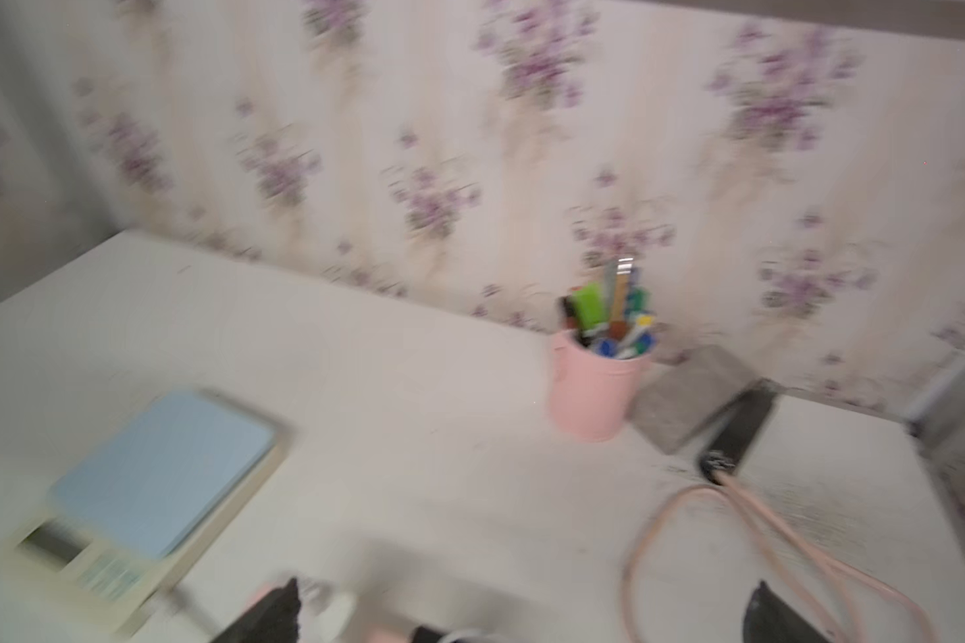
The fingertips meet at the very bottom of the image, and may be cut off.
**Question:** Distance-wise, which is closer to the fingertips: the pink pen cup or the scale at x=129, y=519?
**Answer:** pink pen cup

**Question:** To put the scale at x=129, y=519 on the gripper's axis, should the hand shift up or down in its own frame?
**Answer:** down

